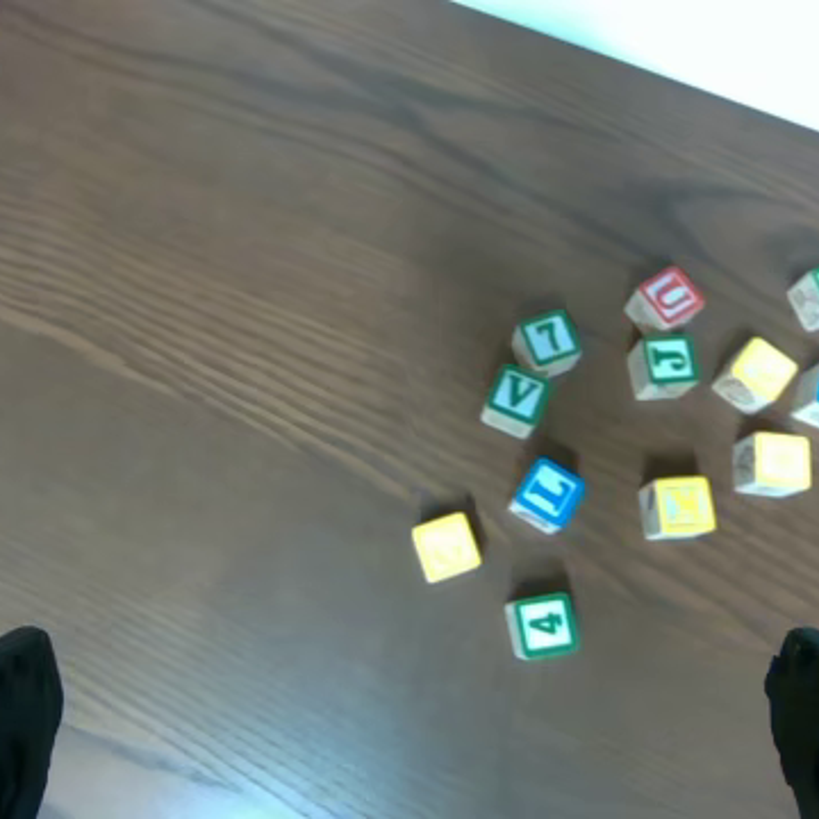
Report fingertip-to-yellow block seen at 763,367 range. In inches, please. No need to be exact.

I estimate 16 inches.

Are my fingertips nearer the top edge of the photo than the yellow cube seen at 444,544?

No.

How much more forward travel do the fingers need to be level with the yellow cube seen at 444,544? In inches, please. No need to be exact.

I'd say 10 inches.

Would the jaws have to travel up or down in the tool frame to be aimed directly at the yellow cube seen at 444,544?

The gripper should go down.

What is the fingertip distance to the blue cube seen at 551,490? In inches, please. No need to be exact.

Around 13 inches, I'd say.

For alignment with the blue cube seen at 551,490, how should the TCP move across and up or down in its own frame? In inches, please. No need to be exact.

The gripper should go 3 inches right and 6 inches down.

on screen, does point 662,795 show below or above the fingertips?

In the image, point 662,795 is below the fingertips.

